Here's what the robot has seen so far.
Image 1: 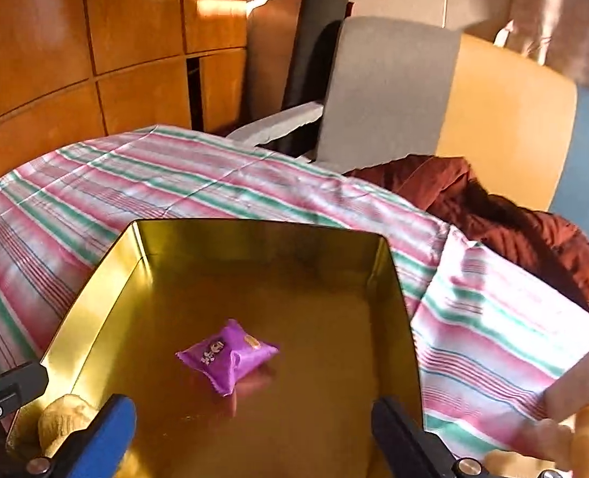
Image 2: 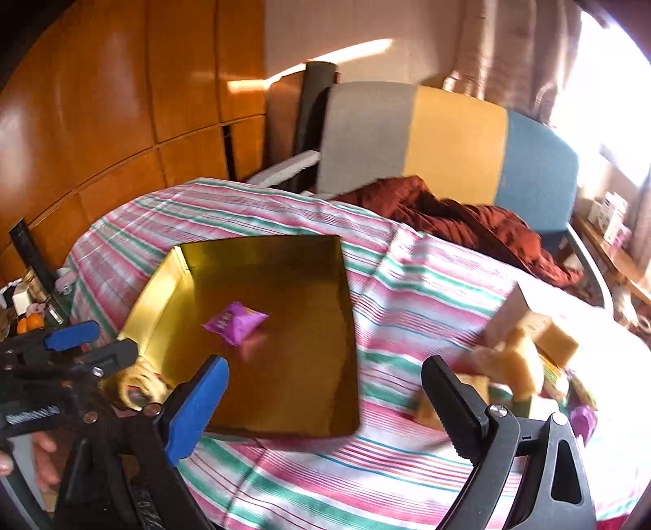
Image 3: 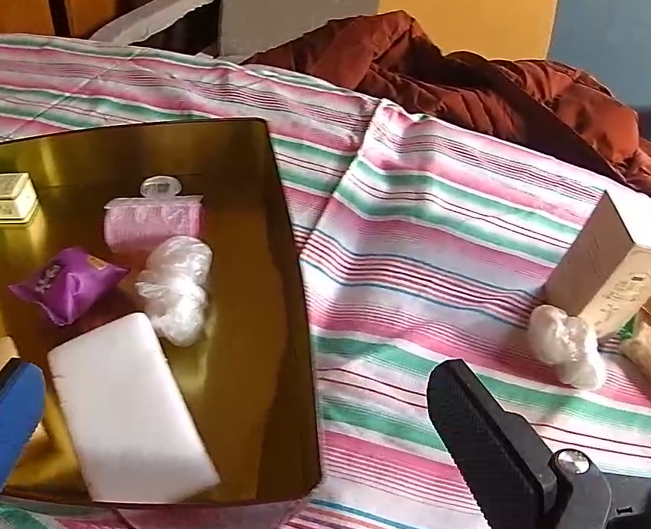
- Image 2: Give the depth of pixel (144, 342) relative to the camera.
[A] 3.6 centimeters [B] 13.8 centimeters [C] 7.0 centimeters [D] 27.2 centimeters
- D
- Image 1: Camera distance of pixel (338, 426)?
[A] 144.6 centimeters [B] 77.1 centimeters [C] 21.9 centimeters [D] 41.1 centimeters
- C
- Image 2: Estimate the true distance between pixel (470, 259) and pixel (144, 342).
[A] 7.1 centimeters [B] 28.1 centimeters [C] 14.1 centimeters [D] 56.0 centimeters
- D
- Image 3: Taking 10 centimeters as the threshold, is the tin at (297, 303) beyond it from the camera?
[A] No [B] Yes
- B
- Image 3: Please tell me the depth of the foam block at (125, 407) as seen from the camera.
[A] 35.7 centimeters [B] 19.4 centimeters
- B
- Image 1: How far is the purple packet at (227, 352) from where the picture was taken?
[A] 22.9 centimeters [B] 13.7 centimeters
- A
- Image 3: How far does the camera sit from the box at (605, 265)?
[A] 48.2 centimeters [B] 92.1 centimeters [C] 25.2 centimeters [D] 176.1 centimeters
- C
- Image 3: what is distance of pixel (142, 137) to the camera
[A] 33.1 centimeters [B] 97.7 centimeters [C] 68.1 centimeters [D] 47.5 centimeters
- A
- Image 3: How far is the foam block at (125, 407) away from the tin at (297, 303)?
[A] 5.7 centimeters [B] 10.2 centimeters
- B
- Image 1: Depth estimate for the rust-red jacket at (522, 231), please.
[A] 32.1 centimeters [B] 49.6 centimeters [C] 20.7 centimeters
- B
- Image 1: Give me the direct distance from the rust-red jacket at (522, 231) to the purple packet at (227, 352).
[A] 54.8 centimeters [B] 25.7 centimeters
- A
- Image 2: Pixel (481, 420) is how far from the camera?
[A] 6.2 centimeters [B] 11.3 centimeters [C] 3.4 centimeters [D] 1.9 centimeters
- A
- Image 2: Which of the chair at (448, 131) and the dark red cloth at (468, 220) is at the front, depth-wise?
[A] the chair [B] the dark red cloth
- B
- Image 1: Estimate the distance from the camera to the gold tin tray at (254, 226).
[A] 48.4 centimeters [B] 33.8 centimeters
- B
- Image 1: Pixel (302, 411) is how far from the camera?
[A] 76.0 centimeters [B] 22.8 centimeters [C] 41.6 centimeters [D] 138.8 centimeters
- B
